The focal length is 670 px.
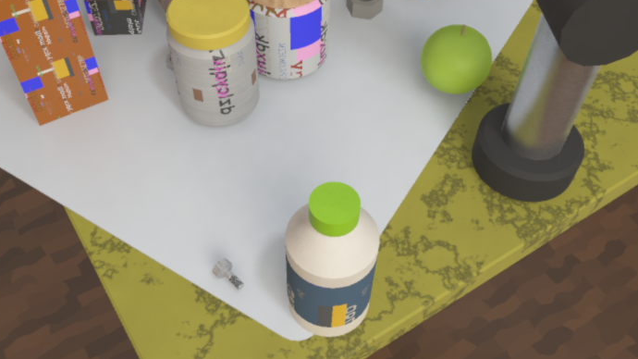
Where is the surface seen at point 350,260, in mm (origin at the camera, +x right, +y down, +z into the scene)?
(19, 47, 392)

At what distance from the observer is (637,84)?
0.61 m

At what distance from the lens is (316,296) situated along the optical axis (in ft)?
1.36

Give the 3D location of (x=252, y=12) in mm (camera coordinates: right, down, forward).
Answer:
(-55, -139, 550)

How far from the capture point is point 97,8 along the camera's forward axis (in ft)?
2.01

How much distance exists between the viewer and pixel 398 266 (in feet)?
1.62

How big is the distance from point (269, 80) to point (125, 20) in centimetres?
15.2

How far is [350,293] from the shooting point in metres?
0.41

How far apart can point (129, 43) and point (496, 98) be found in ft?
1.14

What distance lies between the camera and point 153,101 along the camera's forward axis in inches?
23.17

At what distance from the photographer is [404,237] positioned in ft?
1.68

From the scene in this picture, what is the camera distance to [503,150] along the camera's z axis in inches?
20.42

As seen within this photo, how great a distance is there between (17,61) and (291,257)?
280 mm

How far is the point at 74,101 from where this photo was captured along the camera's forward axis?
56.8cm

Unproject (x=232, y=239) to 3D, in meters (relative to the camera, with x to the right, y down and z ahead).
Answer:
(-0.065, 0.045, 0.505)
